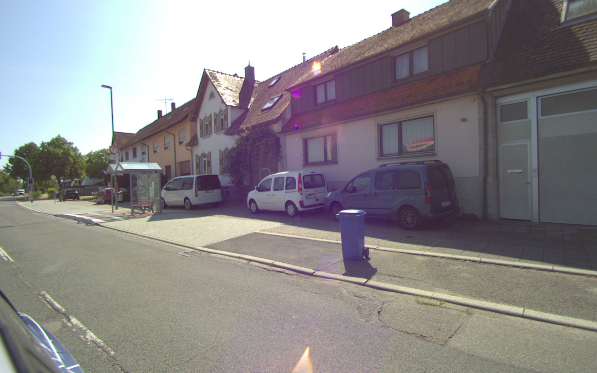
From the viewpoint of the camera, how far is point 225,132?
66.8 ft

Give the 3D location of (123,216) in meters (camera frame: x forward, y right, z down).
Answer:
(15.50, -8.49, 1.50)

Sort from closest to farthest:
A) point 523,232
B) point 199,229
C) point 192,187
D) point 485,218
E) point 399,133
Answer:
1. point 523,232
2. point 485,218
3. point 199,229
4. point 399,133
5. point 192,187

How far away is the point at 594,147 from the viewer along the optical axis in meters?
7.61

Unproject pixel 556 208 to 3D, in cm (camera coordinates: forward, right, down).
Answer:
(822, 696, 59)

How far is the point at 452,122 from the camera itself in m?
9.80

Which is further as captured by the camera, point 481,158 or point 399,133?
point 399,133

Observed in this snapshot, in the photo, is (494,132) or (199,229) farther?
(199,229)

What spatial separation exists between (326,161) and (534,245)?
29.8 ft

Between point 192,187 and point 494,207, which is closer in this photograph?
point 494,207

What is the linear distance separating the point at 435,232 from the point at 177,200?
15.3m

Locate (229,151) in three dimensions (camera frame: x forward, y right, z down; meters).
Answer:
(18.63, -3.86, -1.96)

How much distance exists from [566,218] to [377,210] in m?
4.75

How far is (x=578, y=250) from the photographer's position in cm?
558

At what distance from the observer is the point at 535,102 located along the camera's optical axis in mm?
8405

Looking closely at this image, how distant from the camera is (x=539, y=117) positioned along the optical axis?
8382 millimetres

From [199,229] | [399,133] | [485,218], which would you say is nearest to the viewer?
[485,218]

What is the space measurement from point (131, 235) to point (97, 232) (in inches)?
80.0

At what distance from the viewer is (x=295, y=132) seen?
15.6m

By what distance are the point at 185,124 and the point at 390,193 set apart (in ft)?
71.7

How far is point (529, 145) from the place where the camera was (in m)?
8.59

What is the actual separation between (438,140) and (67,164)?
72.3m

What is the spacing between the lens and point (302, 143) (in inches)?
600
